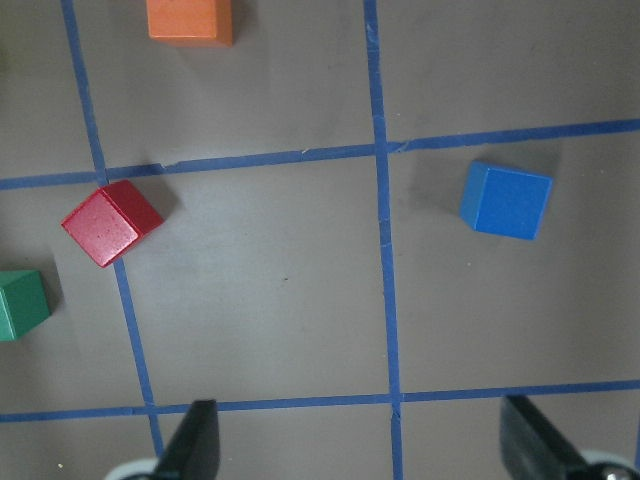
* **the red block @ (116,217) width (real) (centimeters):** 6.4
